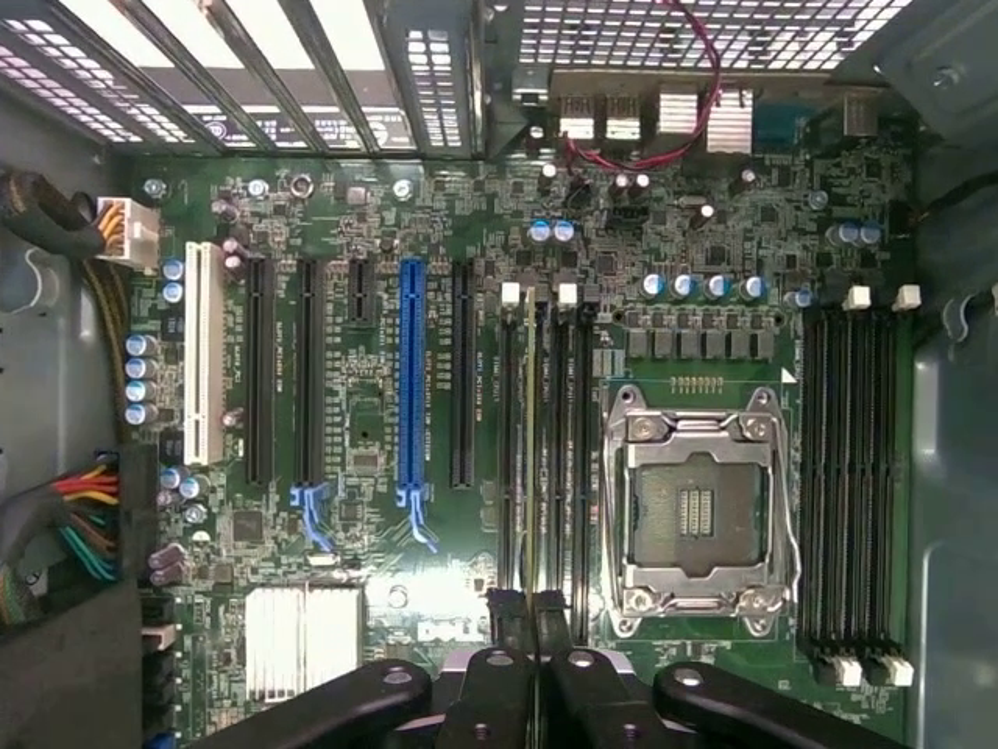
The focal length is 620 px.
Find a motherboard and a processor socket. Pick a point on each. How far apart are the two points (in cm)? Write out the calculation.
Motherboard: pixel (445, 383), depth ≈ 25.1 cm
Processor socket: pixel (697, 539), depth ≈ 25.1 cm
Offset across the image ≈ 12.2 cm
Depth offset = 25.1 − 25.1 = 0.0 cm
Distance = √(offset across the image² + depth offset²) = √(12.2² + 0.0²) = 12.2 cm
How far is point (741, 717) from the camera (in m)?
0.084
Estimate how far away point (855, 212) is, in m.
0.255
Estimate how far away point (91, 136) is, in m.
0.228
